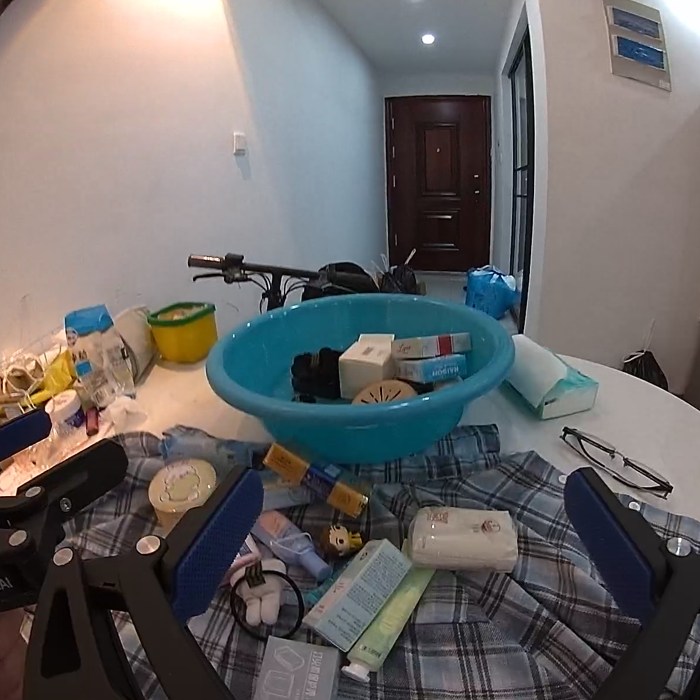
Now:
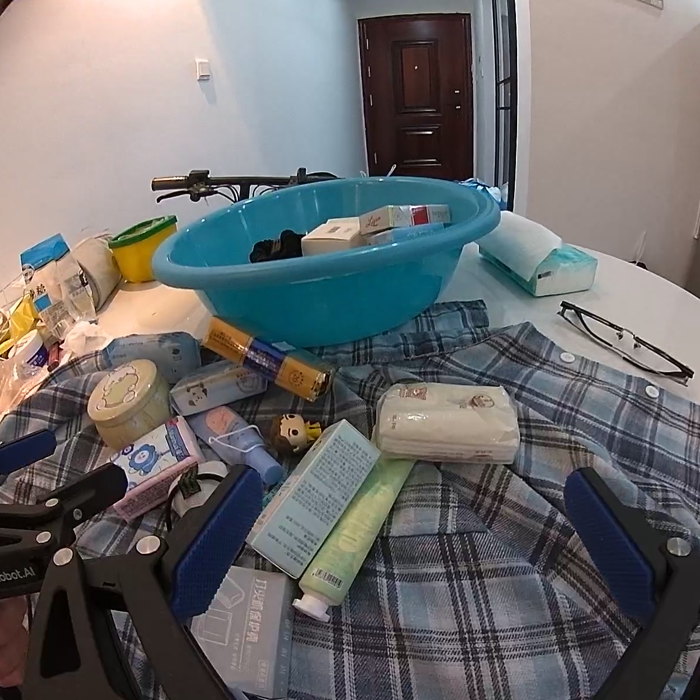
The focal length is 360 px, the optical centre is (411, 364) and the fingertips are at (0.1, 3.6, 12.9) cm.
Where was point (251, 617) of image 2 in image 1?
[310, 678]
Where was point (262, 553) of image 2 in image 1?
[323, 634]
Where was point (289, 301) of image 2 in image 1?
[335, 433]
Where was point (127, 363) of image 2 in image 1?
[185, 460]
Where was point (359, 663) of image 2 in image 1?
out of view
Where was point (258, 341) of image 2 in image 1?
[313, 467]
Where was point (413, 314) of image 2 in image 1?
[436, 439]
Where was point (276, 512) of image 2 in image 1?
[334, 605]
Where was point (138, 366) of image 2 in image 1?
[197, 467]
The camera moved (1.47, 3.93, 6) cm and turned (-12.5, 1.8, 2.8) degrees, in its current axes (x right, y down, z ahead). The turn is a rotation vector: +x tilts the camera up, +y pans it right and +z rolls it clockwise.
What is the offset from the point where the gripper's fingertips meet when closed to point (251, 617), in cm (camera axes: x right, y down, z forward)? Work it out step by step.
Same point in image 1: (310, 678)
Lens distortion: too large to triangulate
Depth by eye ≈ 11.7 cm
Right of the camera ≈ -7.0 cm
Down from the camera ≈ 11.1 cm
Offset = (right, down, depth) - fingertips = (-7.0, 11.1, 11.7) - (0.1, 3.6, 12.9) = (-7.1, 7.5, -1.2) cm
Between the fingers? no
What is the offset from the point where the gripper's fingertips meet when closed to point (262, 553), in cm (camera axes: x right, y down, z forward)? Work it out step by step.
Same point in image 1: (323, 634)
Lens distortion: too large to triangulate
Depth by eye ≈ 13.2 cm
Right of the camera ≈ -6.5 cm
Down from the camera ≈ 8.2 cm
Offset = (right, down, depth) - fingertips = (-6.5, 8.2, 13.2) - (0.1, 3.6, 12.9) = (-6.6, 4.6, 0.3) cm
Between the fingers? no
